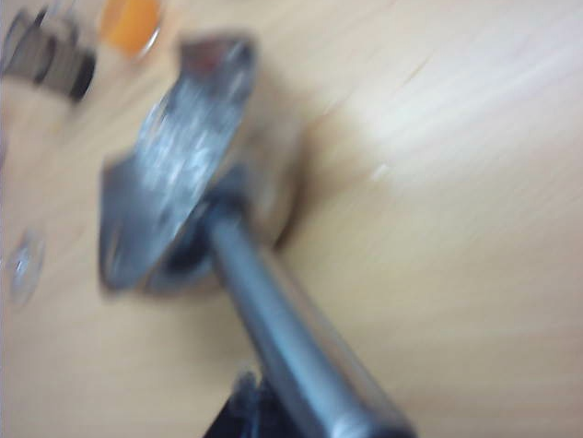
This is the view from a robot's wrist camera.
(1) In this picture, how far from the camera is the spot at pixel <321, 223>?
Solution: around 181 millimeters
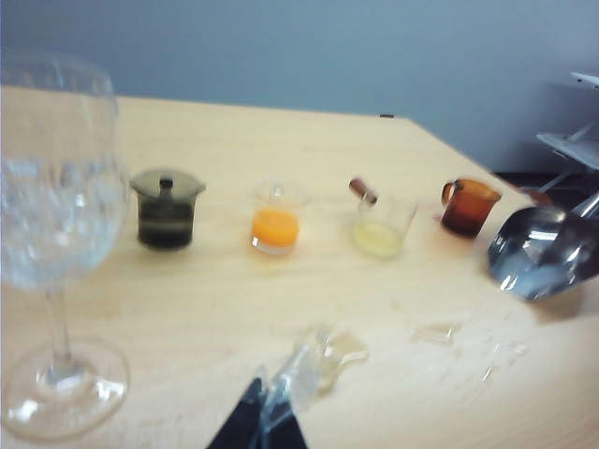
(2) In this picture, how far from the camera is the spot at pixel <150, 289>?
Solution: around 356 millimeters
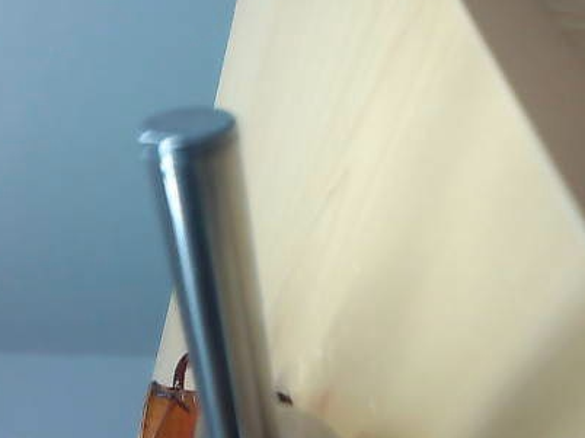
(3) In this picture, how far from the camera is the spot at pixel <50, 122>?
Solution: around 1827 millimeters
